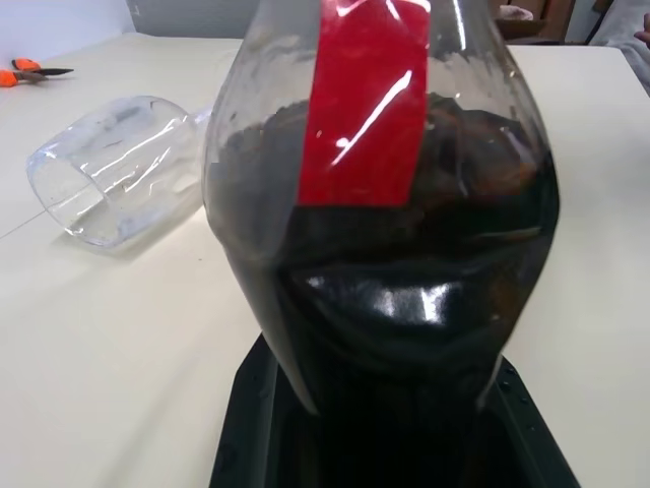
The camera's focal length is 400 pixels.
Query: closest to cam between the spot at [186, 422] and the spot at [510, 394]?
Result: The spot at [510, 394].
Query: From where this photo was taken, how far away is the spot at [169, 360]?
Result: 0.169 m.
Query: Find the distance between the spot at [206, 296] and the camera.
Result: 0.198 m.
